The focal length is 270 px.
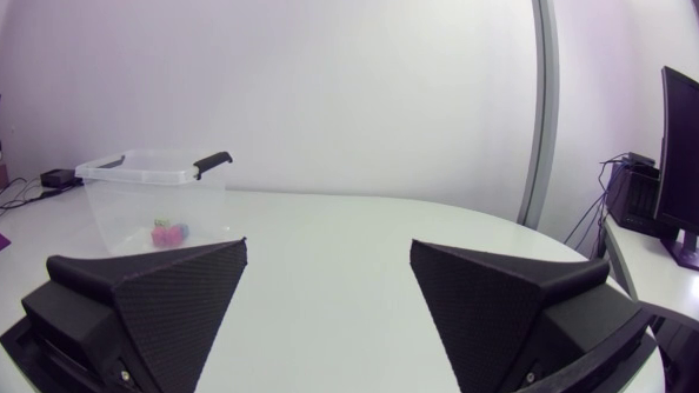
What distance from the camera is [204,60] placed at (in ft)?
2.084

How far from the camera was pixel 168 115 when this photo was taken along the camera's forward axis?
26.88 inches

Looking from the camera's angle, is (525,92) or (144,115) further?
(525,92)

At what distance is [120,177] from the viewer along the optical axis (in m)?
0.286

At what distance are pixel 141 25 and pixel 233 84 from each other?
45.3 centimetres

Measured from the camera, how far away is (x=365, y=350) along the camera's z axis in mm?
280

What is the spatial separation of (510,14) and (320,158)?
2.707 feet

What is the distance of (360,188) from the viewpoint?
0.811m

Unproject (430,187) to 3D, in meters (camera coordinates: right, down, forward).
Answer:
(0.256, -0.026, 0.824)

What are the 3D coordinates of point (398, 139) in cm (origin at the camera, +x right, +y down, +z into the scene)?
(14.4, -16.5, 76.3)

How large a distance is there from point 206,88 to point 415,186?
710 millimetres

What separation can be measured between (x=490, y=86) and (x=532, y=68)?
220 mm

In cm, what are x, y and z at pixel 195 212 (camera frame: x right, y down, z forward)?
(-24.6, 2.9, 38.1)

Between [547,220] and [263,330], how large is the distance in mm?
1159

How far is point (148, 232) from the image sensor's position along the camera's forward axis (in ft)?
1.111

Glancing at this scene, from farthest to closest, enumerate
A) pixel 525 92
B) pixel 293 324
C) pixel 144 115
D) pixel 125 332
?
1. pixel 525 92
2. pixel 144 115
3. pixel 293 324
4. pixel 125 332

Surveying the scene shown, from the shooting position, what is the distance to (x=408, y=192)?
0.825 m

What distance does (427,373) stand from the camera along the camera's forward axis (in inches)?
9.56

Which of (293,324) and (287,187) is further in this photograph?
(287,187)

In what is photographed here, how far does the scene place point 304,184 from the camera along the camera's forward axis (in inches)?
31.27

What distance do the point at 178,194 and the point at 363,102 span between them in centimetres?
55.6

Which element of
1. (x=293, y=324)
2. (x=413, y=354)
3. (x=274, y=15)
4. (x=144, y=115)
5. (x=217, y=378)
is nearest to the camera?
(x=217, y=378)

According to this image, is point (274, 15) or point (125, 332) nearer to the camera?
point (125, 332)
